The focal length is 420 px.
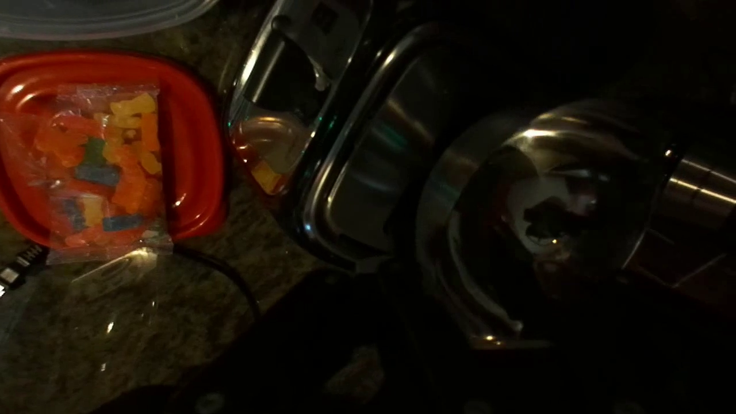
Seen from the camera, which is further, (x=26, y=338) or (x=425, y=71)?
(x=26, y=338)

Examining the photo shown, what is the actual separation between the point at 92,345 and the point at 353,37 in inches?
15.44

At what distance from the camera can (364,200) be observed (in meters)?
0.21

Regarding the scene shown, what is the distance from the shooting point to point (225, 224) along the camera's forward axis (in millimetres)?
396

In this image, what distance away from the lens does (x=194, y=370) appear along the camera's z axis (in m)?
0.47

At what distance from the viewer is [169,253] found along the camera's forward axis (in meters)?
0.36

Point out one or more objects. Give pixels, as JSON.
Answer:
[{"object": "bowl", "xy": [517, 172]}]

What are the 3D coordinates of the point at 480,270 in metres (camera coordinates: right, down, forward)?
(0.041, 0.023, 0.157)

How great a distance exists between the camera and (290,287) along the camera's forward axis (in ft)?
1.51

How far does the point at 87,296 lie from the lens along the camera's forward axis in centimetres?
38.0

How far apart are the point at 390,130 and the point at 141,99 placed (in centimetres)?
20.9

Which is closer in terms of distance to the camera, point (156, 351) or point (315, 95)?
point (315, 95)

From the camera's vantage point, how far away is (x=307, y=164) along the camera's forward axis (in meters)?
0.20

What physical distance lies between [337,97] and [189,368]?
39.5 cm

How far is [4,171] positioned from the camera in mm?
301

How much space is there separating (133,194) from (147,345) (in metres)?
0.19

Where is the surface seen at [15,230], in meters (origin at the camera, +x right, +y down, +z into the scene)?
(-0.279, 0.017, 0.331)

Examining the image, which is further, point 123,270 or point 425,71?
point 123,270
